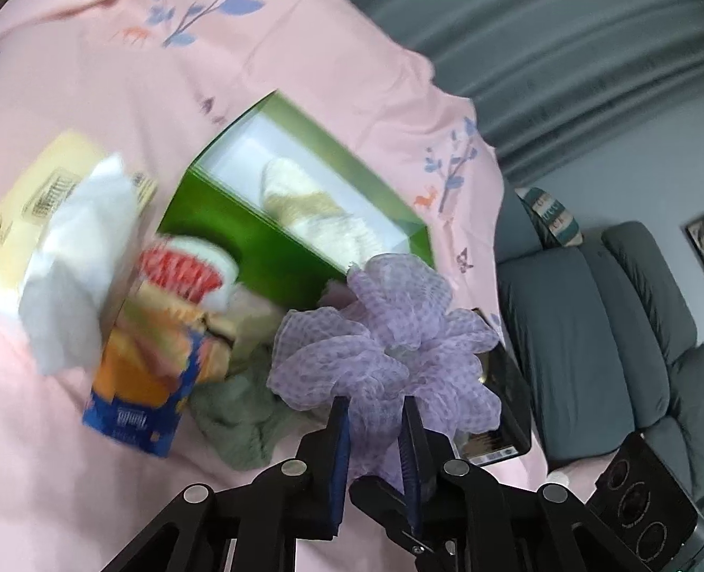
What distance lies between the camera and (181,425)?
16.0 cm

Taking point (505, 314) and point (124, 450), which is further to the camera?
point (505, 314)

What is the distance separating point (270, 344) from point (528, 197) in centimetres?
115.1

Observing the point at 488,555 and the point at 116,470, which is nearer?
the point at 488,555

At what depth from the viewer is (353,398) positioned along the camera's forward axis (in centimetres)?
12.1

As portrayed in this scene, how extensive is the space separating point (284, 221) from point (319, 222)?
0.097 feet

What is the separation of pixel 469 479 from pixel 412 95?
0.63 m

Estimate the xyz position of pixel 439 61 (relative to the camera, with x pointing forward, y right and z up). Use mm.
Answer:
(853, 263, 746)

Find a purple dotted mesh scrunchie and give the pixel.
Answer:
(386, 352)

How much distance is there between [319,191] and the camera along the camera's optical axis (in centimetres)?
35.8

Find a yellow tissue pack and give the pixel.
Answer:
(25, 214)

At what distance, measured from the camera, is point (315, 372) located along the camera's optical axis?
0.410ft

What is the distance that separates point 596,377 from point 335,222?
2.902 feet

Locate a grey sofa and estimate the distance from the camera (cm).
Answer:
(590, 330), 77.0 cm

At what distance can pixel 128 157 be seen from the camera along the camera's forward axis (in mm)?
210

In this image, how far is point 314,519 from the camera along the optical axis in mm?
60

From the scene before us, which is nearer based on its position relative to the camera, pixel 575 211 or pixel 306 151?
pixel 306 151

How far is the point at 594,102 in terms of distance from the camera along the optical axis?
0.92 m

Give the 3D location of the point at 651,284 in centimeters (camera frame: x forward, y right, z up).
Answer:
(76.2, 101.7, 4.1)

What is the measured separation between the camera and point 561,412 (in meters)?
0.69
